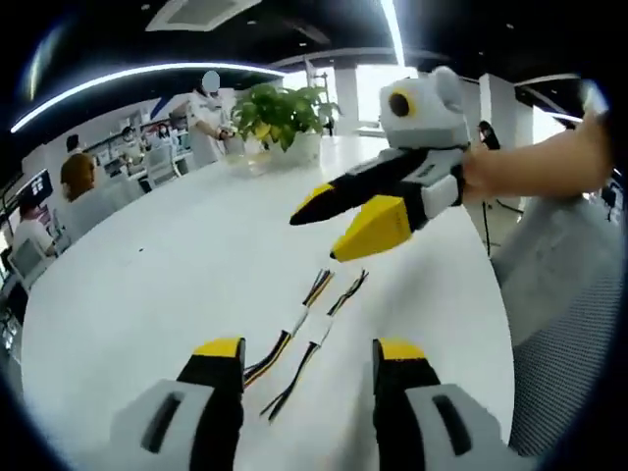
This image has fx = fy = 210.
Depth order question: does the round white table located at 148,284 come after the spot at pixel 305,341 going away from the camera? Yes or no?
Yes
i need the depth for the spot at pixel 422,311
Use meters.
0.183 m
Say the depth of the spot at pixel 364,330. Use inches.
6.9 in
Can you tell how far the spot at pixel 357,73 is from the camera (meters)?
3.880 m
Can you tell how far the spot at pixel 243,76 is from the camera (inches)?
165.3 in
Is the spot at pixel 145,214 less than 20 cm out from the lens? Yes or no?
No
